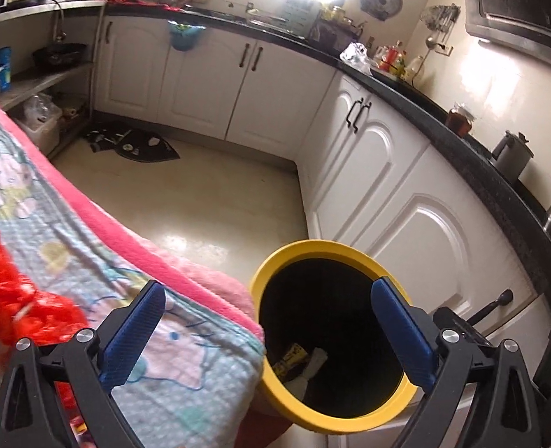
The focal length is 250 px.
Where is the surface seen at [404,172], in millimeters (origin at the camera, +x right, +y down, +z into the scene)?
(308, -120, 542)

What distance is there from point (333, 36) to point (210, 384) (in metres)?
1.774

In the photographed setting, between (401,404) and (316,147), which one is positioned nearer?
(401,404)

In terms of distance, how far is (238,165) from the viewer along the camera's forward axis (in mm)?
1387

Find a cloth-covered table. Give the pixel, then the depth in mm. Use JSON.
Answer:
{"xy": [59, 232], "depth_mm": 170}

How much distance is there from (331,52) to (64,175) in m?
1.627

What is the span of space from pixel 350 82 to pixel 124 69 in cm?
113.4

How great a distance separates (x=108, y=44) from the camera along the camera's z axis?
85.3 cm

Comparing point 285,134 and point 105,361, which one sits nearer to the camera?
point 105,361

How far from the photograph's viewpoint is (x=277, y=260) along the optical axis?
0.322m

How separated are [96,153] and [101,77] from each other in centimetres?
45.1

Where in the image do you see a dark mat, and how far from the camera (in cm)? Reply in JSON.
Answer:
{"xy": [142, 146], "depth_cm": 117.2}

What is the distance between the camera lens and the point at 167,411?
0.401 feet

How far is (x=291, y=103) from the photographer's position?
3.909 ft

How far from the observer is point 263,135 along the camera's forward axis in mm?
1324

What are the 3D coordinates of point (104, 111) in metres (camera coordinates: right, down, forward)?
(-0.992, -0.648, 1.126)

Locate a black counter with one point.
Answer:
[512,183]

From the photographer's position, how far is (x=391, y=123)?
0.617 meters

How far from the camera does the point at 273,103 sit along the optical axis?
3.916ft

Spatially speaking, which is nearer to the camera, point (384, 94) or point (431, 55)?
point (384, 94)

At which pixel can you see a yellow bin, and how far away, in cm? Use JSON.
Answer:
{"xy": [265, 269], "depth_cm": 30.1}
